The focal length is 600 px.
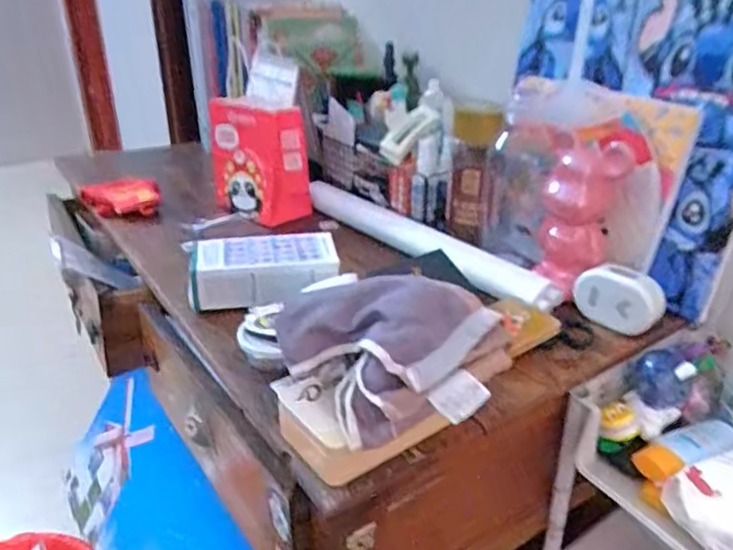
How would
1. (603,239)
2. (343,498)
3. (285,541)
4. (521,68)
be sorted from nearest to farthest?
(343,498) < (285,541) < (603,239) < (521,68)

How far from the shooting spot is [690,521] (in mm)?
464

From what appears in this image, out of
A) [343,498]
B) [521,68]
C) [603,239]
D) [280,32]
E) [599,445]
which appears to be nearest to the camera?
[343,498]

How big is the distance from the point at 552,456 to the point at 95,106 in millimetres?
1864

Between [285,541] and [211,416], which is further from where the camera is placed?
[211,416]

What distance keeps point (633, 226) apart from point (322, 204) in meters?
0.437

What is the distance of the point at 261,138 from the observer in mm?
782

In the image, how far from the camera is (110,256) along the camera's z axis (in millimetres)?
884

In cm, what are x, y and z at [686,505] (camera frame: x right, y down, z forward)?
(25.2, 18.1, 46.9)

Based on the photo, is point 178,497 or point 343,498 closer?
point 343,498

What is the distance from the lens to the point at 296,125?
30.18 inches

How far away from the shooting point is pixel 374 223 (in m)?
0.782

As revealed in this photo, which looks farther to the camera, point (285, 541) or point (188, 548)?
point (188, 548)

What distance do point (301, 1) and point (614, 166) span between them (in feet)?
2.378

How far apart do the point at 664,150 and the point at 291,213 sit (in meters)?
0.458

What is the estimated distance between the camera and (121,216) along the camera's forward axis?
0.800 metres

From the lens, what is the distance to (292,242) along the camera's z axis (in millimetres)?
641

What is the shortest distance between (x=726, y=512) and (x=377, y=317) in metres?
0.313

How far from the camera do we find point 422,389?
0.382 meters

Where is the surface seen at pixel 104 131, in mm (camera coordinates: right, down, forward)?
(-900, -493, 2045)

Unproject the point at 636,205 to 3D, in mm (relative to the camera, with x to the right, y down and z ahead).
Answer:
(271, -70, 597)

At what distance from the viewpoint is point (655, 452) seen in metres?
0.525

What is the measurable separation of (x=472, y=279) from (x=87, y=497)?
0.936m
